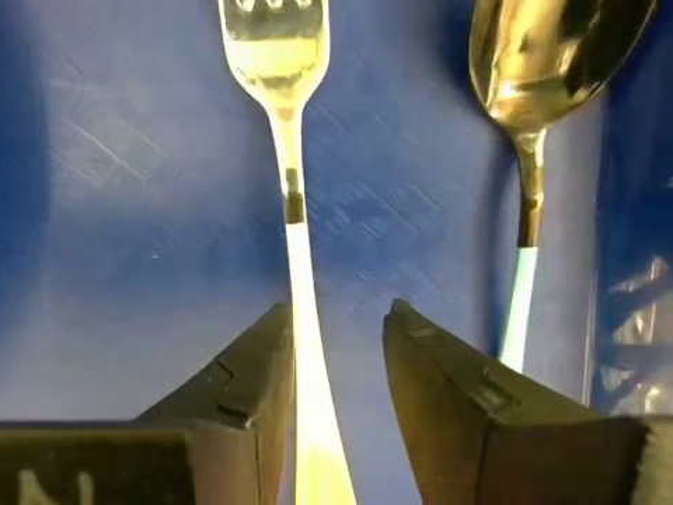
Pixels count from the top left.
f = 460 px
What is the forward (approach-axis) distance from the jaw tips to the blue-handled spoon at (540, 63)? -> I'd say 0.7 in.
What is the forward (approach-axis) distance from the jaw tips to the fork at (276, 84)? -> I'd say 0.9 in.
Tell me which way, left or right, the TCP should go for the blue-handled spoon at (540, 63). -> Should be right.
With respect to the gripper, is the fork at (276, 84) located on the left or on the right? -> Easy: left.
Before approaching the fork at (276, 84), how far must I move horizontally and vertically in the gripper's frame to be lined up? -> The sideways and vertical offset from the gripper's axis to the fork at (276, 84) is 0.7 in to the left and 2.2 in up.
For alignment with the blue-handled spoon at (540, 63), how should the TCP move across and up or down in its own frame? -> The gripper should go 1.7 in to the right and 2.3 in up.
